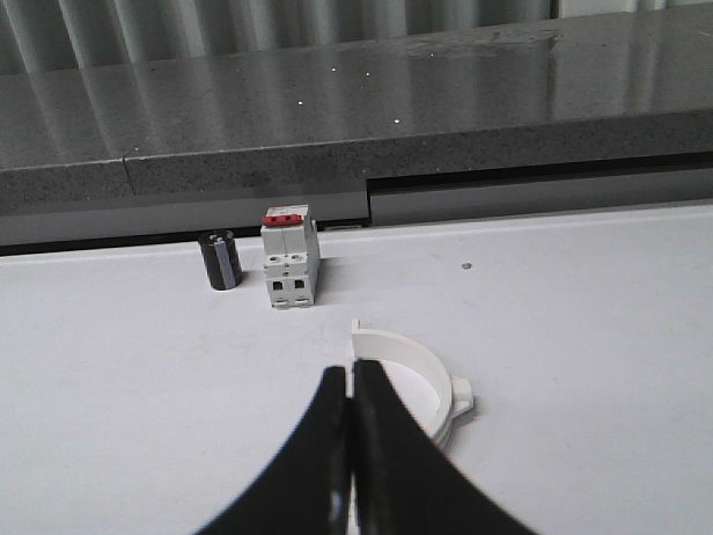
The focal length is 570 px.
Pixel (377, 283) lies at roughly 19.1 inches from the camera.
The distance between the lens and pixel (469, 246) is 20.6 inches.
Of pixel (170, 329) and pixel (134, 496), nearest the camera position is pixel (134, 496).
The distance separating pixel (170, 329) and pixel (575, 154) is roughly 15.1 inches.
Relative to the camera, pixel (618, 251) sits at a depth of 19.3 inches.
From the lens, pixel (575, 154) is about 20.4 inches away.
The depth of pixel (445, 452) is 12.8 inches.
